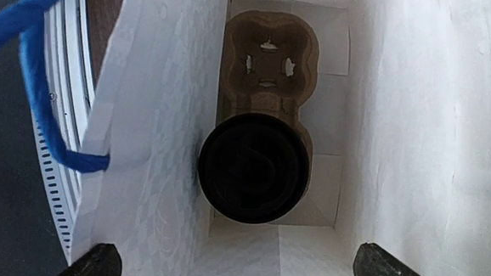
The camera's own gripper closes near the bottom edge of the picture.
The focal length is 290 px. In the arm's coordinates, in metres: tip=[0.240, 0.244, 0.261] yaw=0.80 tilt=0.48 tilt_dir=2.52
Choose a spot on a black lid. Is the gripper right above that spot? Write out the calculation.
Black lid: at (254, 162)
Going straight down, the gripper lands at: (249, 194)
Error right in the image ≈ 0.003 m
Error up in the image ≈ 0.025 m
Image right, in the arm's axes = (cos(yaw), sin(yaw)) = (cos(0.80), sin(0.80)) = (0.697, 0.717)
Image up, in the arm's axes = (-sin(yaw), cos(yaw)) = (-0.717, 0.697)
Move = error right × image right + error up × image up = 0.003 × (0.697, 0.717) + 0.025 × (-0.717, 0.697) = (-0.016, 0.020) m
New position = tip + move = (0.240, 0.244) + (-0.016, 0.020) = (0.224, 0.264) m
Length of the move = √((-0.016)² + 0.020²) = 0.026 m
Lined up (within 0.02 m)? 0.026 ≥ 0.02, so no
